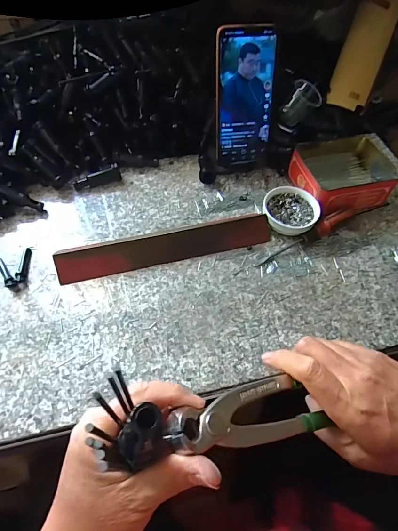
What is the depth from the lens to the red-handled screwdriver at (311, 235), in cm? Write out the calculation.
Edge pixels: (259, 267), (342, 209)
Real size parallel to the image plane ≈ 13.1 cm
Size in the image = √((342 − 259)² + (267 − 209)²) = 101 px
Focal length ≈ 340 px
Depth = focal length × real size ÷ size in the image = 340 × 13.1 ÷ 101 = 44.1 cm
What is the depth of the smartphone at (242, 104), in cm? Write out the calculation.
Edge pixels: (245, 24), (245, 163)
Real size parallel to the image plane ≈ 18.4 cm
Size in the image = 163 − 24 = 139 px
Depth = focal length × real size ÷ size in the image = 340 × 18.4 ÷ 139 = 45.0 cm
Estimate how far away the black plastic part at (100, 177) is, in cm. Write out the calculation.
Edge pixels: (73, 183), (120, 172)
Real size parallel to the image plane ≈ 6.8 cm
Size in the image = √((120 − 73)² + (183 − 172)²) = 48 px
Depth = focal length × real size ÷ size in the image = 340 × 6.8 ÷ 48 = 48.2 cm
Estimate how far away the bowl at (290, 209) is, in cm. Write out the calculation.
Edge pixels: (262, 210), (321, 210)
Real size parallel to the image plane ≈ 7.8 cm
Size in the image = 321 − 262 = 59 px
Depth = focal length × real size ÷ size in the image = 340 × 7.8 ÷ 59 = 44.9 cm
